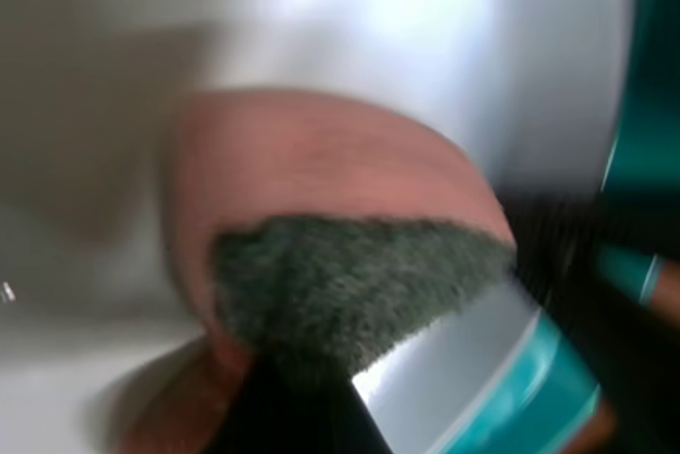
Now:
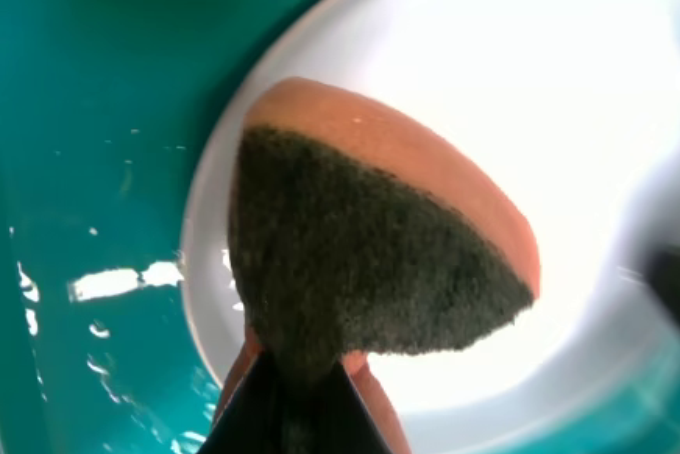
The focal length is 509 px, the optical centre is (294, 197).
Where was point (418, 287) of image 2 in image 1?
moved
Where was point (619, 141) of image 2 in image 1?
[360, 38]
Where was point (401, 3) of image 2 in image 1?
out of view
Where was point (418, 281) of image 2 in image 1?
moved
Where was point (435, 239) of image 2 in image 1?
moved
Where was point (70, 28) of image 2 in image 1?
out of view
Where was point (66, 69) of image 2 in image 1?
out of view
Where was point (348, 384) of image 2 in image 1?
on the gripper
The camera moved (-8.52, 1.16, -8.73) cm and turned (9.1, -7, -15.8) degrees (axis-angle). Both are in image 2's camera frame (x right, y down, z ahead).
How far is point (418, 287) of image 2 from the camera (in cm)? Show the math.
Same point in image 1: it moved, so can't triangulate
Depth by eye ≈ 9.1 cm
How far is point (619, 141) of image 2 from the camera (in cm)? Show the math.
Same point in image 1: (360, 38)
Lens distortion: small
With the camera's turn undone = (360, 38) rotated by (-9.1, 7, 15.8) degrees = (451, 151)
Disparity in x = 451 - 619 = -168 px
Pixels from centre = 451 - 294 = 157 px
Depth = (focal length * move right - pixels from centre * move ahead) / disparity = (509 * (-8.52) - 157 * (-8.73)) / (-168) = (-4336.68 - (-1370.61)) / (-168) = -2966.07 / (-168) = 17.7 cm
